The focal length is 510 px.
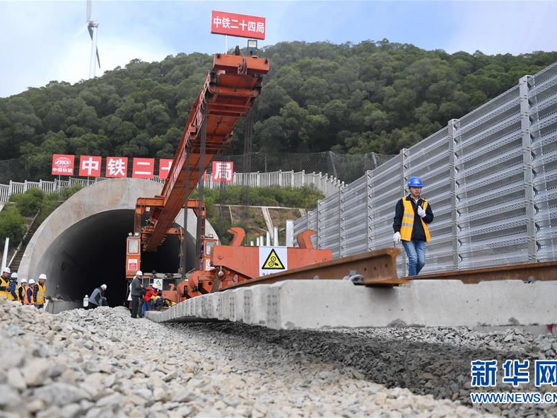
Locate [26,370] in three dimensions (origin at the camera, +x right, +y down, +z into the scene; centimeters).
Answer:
(-122, 79, 244)

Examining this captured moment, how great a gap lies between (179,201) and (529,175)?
10.8 metres

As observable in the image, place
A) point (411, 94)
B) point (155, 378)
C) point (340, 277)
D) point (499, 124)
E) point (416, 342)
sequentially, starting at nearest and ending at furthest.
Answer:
point (155, 378), point (340, 277), point (416, 342), point (499, 124), point (411, 94)

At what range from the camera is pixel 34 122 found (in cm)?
4756

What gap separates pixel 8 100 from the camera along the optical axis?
49211 mm

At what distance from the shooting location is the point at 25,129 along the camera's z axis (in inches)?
1828

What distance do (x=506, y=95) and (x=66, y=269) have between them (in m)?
20.7

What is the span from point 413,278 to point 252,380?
2.18 meters

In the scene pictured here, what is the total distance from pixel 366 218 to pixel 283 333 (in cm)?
503

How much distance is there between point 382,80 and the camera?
50448 mm

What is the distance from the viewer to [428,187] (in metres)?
8.83

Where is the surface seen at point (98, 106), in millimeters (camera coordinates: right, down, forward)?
(-18944, -10792, 53061)

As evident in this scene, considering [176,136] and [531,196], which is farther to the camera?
[176,136]

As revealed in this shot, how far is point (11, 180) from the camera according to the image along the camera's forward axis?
3762 cm

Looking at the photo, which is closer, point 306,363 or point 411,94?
point 306,363

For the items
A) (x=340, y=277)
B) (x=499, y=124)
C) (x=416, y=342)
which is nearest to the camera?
(x=340, y=277)

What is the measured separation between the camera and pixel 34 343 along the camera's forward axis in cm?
324

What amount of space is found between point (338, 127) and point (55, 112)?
90.7 ft

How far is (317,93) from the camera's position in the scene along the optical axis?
164 feet

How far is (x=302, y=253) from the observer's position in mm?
9110

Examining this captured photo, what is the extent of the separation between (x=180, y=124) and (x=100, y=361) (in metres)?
47.2

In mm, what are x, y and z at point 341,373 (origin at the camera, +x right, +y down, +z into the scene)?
(518, 1352, 4197)

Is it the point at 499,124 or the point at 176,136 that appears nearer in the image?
the point at 499,124
